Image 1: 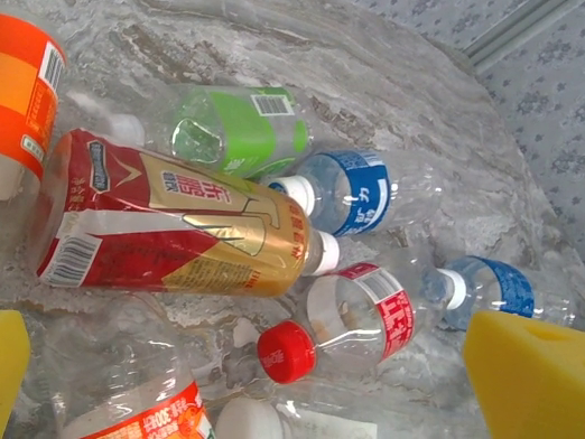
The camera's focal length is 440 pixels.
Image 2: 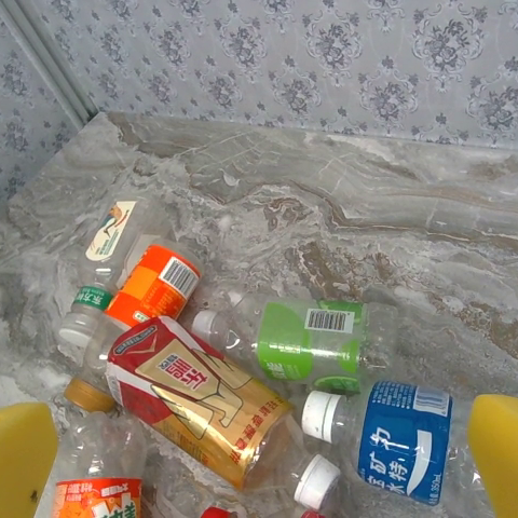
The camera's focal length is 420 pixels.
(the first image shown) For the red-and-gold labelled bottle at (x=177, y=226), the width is seven centimetres.
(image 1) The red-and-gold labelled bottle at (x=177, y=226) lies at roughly twenty centimetres from the camera.
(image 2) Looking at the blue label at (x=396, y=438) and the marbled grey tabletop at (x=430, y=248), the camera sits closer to the blue label.
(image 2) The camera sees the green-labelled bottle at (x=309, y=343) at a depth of twenty-nine centimetres.
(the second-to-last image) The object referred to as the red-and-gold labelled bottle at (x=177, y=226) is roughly fourteen centimetres long.
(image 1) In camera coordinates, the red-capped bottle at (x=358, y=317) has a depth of twenty-six centimetres.
